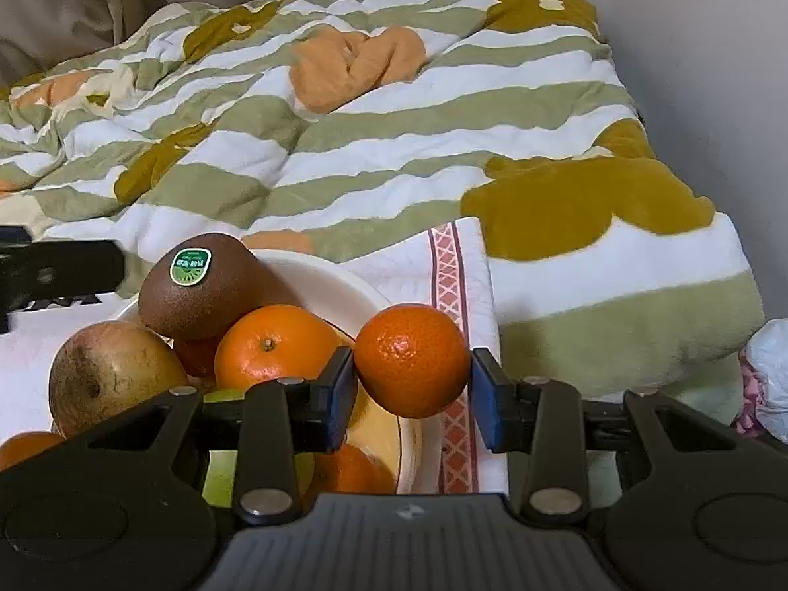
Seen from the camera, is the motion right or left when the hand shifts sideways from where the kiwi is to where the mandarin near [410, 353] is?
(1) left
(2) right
2
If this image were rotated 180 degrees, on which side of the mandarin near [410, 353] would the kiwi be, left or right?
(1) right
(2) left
1
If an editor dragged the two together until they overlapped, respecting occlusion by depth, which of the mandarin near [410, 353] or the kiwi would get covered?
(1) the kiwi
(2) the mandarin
1
